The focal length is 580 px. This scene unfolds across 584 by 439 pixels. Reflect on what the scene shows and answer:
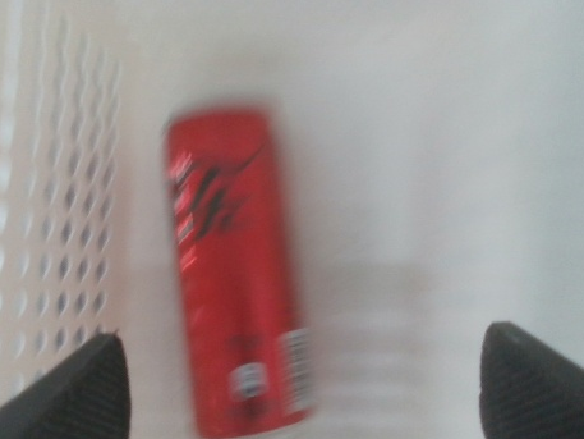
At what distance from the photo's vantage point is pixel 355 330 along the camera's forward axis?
271 millimetres

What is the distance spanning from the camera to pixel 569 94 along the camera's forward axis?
28.9cm

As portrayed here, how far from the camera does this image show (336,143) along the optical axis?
279 millimetres

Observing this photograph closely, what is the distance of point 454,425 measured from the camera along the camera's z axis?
269 mm

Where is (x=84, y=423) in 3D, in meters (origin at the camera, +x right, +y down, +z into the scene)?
(-0.034, 0.033, 0.095)

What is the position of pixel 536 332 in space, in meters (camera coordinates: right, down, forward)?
(0.115, 0.053, 0.275)

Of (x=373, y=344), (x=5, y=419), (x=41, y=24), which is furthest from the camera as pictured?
(x=373, y=344)

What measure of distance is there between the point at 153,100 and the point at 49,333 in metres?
0.121

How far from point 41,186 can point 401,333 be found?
168mm

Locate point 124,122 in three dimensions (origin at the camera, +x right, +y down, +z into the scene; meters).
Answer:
(-0.081, -0.047, 0.279)

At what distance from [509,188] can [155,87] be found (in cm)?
17.9

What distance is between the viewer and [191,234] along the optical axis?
0.229 m

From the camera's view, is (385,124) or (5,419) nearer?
(5,419)

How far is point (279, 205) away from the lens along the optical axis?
23.3 centimetres

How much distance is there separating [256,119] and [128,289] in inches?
4.33

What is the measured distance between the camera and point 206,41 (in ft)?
0.941

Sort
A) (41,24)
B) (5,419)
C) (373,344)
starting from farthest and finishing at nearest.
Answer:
(373,344) > (41,24) > (5,419)

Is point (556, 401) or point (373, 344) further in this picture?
point (373, 344)

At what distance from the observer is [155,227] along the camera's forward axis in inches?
11.08

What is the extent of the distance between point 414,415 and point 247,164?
0.456ft

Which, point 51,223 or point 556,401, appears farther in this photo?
point 51,223

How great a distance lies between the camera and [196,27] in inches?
11.36

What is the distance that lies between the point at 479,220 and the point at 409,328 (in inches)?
2.45
